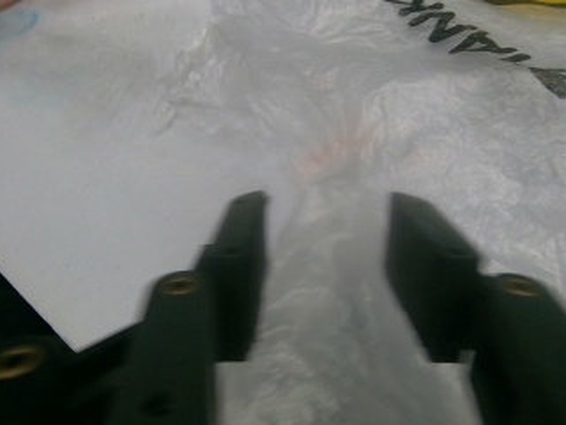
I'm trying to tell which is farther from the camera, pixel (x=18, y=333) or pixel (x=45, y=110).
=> pixel (x=45, y=110)
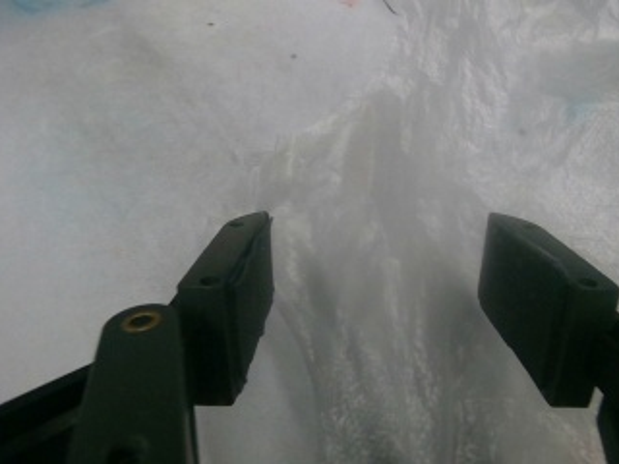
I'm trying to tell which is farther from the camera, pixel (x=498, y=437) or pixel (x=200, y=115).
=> pixel (x=200, y=115)
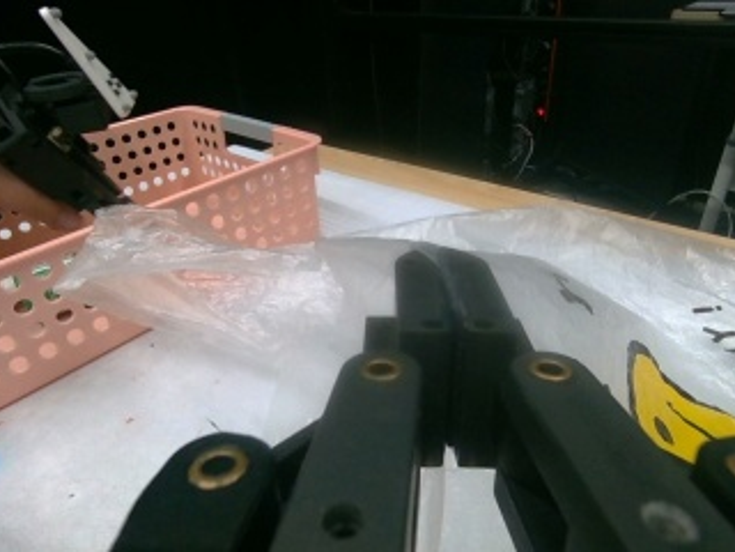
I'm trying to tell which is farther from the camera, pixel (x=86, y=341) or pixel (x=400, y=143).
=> pixel (x=400, y=143)
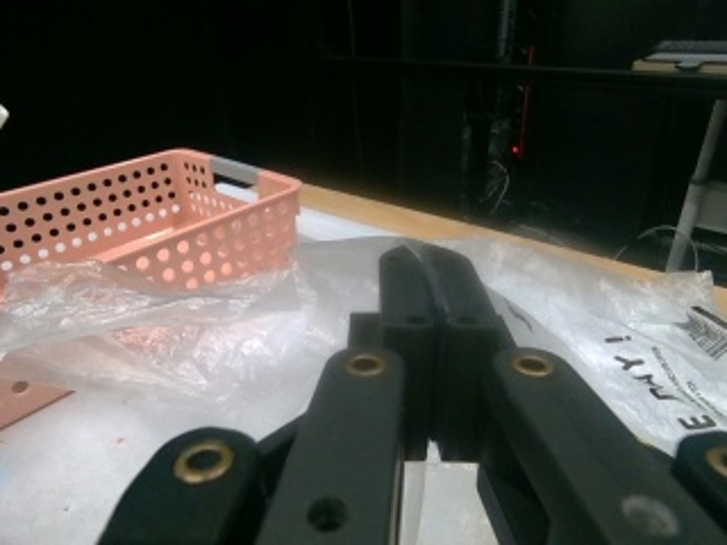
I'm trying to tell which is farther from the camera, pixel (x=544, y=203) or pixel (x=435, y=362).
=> pixel (x=544, y=203)
